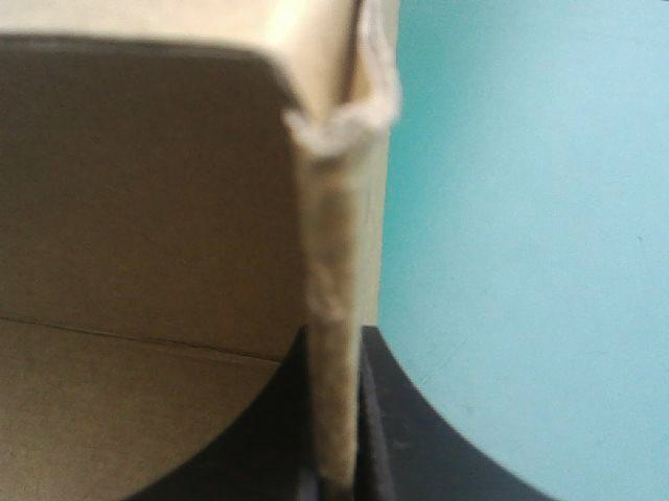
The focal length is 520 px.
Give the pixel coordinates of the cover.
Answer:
[340, 230]

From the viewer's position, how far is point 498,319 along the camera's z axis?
23.5 cm

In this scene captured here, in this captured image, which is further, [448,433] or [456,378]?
[456,378]

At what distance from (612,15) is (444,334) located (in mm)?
256

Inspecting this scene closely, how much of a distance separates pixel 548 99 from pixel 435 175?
8.8 centimetres

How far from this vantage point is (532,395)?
0.214m

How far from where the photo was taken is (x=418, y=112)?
0.321m

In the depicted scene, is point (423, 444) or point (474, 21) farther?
point (474, 21)

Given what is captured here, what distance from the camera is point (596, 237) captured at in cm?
25.2

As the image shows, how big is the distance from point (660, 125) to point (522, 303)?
0.139 metres

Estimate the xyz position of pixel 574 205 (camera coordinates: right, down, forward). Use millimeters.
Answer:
(123, -11, 265)

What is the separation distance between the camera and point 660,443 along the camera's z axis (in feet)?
0.645

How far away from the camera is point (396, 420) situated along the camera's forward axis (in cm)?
8.0

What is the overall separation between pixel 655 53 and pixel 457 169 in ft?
0.493

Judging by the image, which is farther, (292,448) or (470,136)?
(470,136)

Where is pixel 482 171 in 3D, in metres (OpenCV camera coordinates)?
(0.083, -0.030, 0.287)

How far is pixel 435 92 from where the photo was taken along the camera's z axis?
0.330 m

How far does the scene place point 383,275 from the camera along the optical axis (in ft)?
0.839
